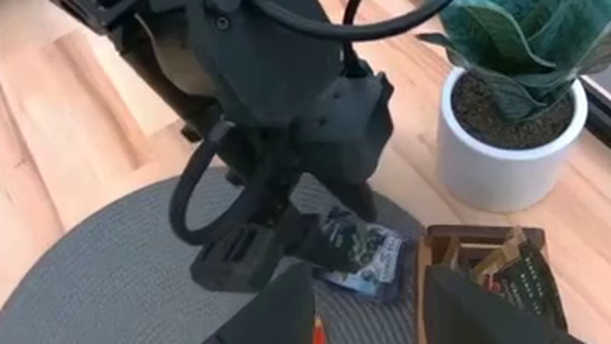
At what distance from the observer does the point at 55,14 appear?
1.959 ft

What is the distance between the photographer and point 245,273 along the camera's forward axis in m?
0.292

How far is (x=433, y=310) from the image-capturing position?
9.8 centimetres

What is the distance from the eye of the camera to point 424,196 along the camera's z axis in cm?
41.8

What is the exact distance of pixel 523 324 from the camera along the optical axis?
7.6 cm

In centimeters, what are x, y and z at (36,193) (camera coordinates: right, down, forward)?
(-22.8, 1.8, 47.2)

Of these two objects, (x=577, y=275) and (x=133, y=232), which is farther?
(x=133, y=232)

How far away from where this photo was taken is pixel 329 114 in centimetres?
29.3

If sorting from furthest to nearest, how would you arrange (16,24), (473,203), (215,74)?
1. (16,24)
2. (473,203)
3. (215,74)

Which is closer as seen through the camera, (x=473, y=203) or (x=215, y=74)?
(x=215, y=74)

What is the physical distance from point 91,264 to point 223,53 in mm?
272

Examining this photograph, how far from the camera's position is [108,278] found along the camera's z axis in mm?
418

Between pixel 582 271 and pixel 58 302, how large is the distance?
1.242 ft

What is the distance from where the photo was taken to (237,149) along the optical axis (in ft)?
1.027

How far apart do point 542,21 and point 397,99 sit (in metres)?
0.177

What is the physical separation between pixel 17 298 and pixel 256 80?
306 millimetres

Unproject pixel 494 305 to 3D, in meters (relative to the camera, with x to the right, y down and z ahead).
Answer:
(0.029, 0.021, 0.083)

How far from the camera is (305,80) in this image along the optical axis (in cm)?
23.7

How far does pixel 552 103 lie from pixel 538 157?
3.5 cm

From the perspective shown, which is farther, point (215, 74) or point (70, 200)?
point (70, 200)

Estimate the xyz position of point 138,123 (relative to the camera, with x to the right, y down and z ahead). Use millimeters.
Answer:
(-148, -43, 498)

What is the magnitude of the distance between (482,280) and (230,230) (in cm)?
14.5

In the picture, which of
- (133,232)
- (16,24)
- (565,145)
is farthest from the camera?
(16,24)
